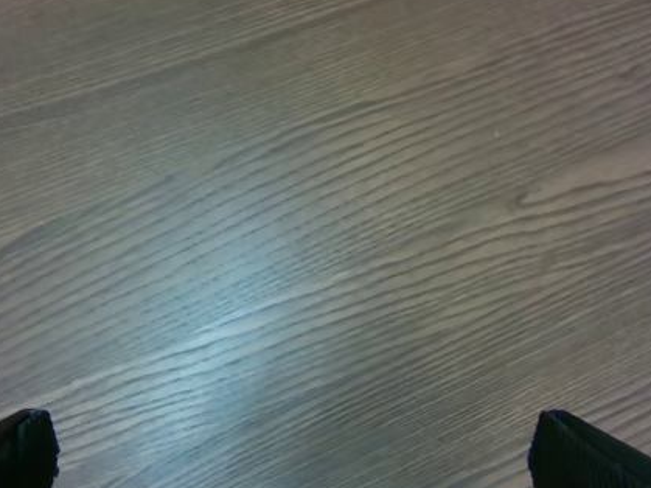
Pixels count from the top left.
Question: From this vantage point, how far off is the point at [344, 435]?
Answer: 35.4 centimeters.

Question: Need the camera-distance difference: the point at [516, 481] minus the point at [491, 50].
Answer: -7.8 centimeters.

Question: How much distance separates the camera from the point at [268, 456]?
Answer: 34.5 centimeters.

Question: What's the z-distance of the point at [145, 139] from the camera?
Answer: 38.8 centimeters.

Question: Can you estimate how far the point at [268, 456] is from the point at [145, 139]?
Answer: 25.5 centimeters.

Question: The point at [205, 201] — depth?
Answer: 38.2 centimeters.

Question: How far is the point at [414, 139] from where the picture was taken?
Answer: 41.2 centimeters.

